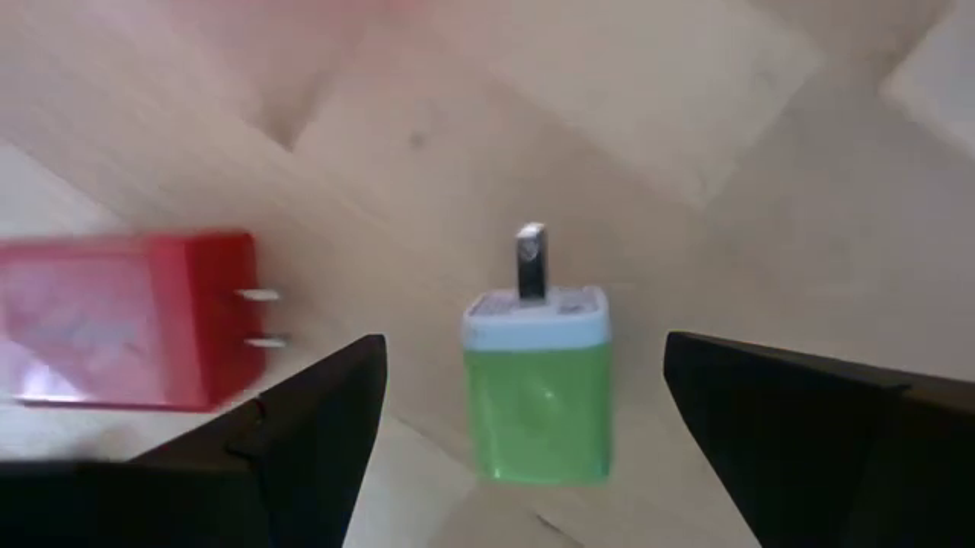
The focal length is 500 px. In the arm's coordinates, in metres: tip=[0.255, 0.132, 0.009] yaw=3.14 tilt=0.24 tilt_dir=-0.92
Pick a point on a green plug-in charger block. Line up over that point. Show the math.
Green plug-in charger block: pixel (537, 385)
Going straight down, the gripper lands at: (535, 358)
Offset right in the image ≈ 0.001 m
Offset up in the image ≈ -0.004 m
Image right, in the arm's axes = (cos(yaw), sin(yaw)) = (cos(3.14), sin(3.14)) = (-1.000, 0.002)
Image up, in the arm's axes = (-sin(yaw), cos(yaw)) = (-0.002, -1.000)
Move = offset right · image right + offset up · image up = 0.001 · (-1.000, 0.002) + (-0.004) · (-0.002, -1.000) = (-0.001, 0.004) m
Target = tip + move = (0.255, 0.132) + (-0.001, 0.004) = (0.254, 0.136) m
Distance to move = √((-0.001)² + 0.004²) = 0.004 m
Already lined up (within 0.02 m)? 0.004 < 0.02, so yes
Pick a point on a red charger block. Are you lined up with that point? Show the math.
Red charger block: pixel (124, 341)
Going straight down, the gripper lands at: (535, 358)
Offset right in the image ≈ -0.099 m
Offset up in the image ≈ 0.001 m
Image right, in the arm's axes = (cos(yaw), sin(yaw)) = (cos(3.14), sin(3.14)) = (-1.000, 0.002)
Image up, in the arm's axes = (-sin(yaw), cos(yaw)) = (-0.002, -1.000)
Move = offset right · image right + offset up · image up = -0.099 · (-1.000, 0.002) + 0.001 · (-0.002, -1.000) = (0.099, -0.001) m
Target = tip + move = (0.255, 0.132) + (0.099, -0.001) = (0.354, 0.131) m
Distance to move = √(0.099² + (-0.001)²) = 0.099 m
Lined up (within 0.02 m)? 0.099 ≥ 0.02, so no
